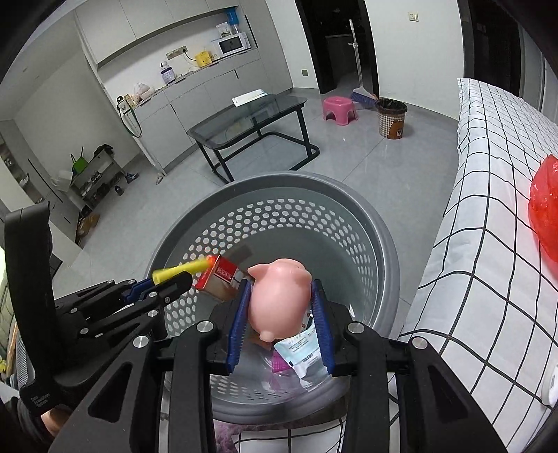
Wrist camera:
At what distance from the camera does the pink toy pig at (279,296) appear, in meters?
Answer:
0.105 m, roughly.
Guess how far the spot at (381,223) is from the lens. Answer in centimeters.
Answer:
That's 17.1 cm.
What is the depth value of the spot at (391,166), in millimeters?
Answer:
Looks like 1230 mm.
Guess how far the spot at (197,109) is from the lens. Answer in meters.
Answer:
It's 1.859 m away.
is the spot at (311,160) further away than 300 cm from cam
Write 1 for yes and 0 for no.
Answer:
0
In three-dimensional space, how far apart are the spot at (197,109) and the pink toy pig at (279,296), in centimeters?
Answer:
Around 240.6 cm, point to point.
